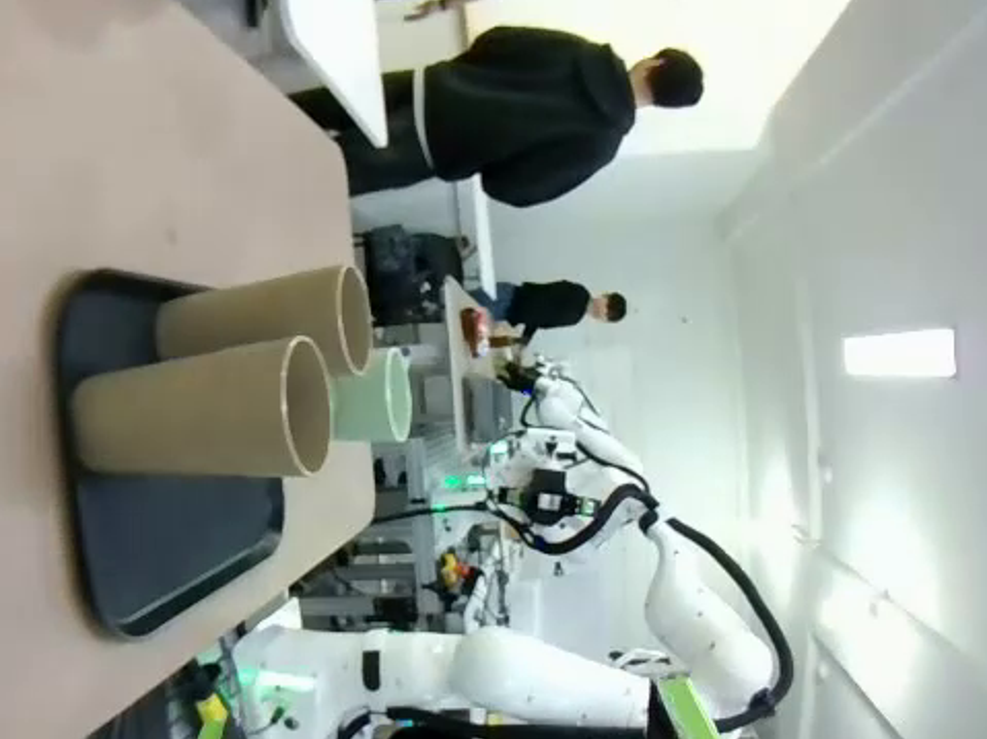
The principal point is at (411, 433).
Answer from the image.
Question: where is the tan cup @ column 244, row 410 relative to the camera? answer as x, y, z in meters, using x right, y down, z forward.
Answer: [-0.094, -0.014, 0.420]

